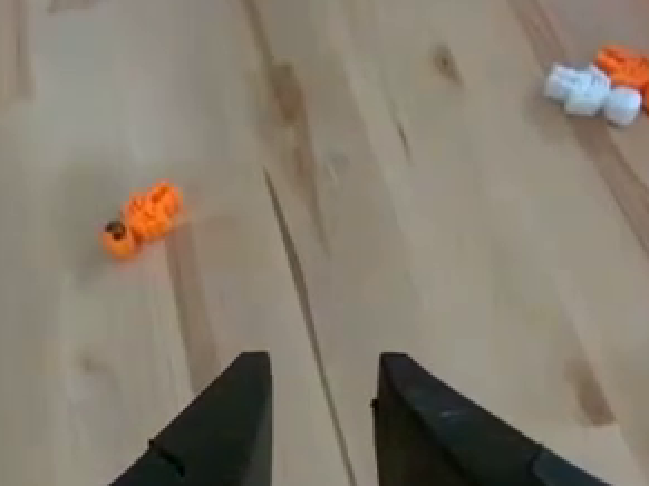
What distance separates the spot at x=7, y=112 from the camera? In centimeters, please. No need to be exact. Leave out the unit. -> 30
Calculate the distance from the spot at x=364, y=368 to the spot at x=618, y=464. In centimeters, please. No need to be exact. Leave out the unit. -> 8
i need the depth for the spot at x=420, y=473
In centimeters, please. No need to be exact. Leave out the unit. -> 8
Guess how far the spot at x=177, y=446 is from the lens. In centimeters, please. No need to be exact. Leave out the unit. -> 7
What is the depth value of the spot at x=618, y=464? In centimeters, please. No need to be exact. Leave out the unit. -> 23
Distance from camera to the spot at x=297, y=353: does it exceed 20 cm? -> yes
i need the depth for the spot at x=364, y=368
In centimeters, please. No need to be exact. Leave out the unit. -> 25
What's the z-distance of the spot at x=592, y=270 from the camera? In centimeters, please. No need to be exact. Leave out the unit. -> 26
